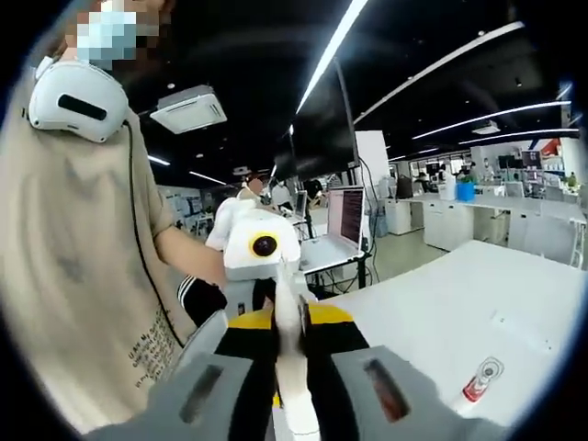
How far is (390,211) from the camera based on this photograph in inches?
135.71

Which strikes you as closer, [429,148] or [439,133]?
[439,133]

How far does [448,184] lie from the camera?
211.3 centimetres

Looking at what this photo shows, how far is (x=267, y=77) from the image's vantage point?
6.707 ft

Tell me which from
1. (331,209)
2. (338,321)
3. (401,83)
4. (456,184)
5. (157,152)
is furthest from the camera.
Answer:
(157,152)

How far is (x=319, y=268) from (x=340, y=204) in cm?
32.1

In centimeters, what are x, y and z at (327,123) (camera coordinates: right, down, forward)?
(11.6, -31.7, 57.7)

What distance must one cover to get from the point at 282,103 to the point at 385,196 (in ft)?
8.709

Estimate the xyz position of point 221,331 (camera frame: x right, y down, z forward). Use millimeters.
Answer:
(-148, 234, 336)

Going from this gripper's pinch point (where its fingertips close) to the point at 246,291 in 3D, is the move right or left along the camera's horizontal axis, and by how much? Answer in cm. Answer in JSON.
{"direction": "left", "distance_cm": 5.6}

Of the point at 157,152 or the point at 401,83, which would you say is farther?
the point at 157,152

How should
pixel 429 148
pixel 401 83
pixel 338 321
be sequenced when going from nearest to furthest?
pixel 338 321 → pixel 401 83 → pixel 429 148

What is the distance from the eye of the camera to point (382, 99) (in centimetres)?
277.2

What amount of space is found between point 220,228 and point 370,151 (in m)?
4.777

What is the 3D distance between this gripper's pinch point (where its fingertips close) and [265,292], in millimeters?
78

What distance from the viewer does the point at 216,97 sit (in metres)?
2.022

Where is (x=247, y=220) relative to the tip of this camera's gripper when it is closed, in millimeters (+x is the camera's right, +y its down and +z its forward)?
(-52, -55, 44)

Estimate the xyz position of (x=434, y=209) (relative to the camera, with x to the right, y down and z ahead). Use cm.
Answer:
(213.0, -15.7, 234.1)

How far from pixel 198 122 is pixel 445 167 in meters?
5.766

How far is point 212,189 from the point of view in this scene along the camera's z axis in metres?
5.315

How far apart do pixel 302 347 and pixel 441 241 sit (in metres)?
3.050

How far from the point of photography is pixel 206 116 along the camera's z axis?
2392 mm

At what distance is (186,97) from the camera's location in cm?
184.0

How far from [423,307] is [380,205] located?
12.121 feet

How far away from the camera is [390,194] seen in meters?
3.487

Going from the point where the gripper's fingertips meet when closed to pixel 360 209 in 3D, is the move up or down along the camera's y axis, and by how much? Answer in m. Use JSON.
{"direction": "up", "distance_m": 0.092}

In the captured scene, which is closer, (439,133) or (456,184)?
(456,184)
